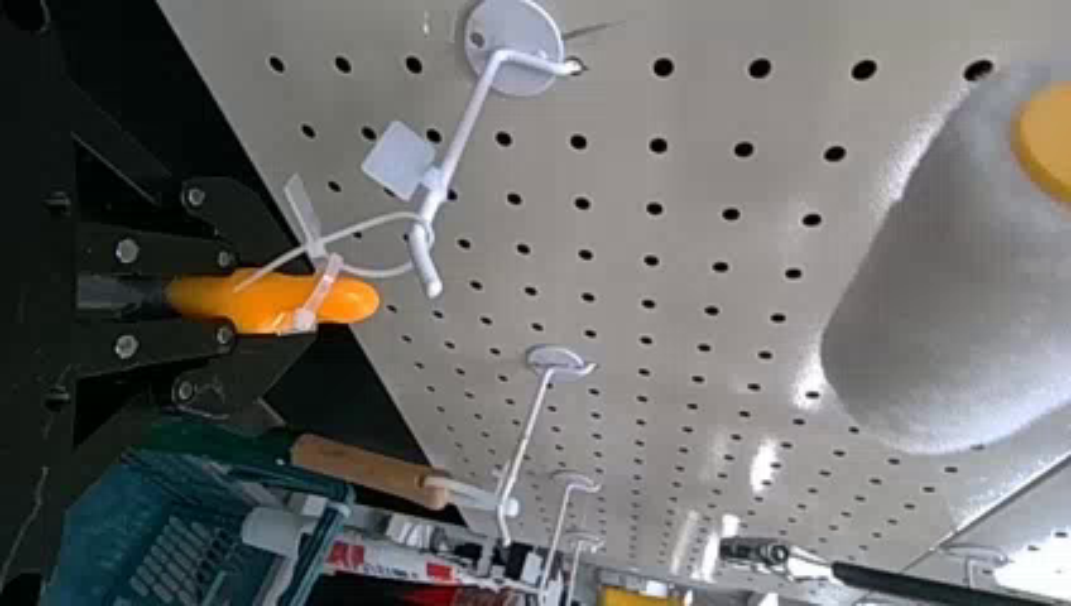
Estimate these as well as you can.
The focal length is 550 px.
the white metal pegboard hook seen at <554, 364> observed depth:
314 mm
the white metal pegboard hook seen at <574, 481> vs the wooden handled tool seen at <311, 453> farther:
the white metal pegboard hook
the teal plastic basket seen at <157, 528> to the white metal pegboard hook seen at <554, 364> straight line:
475 mm
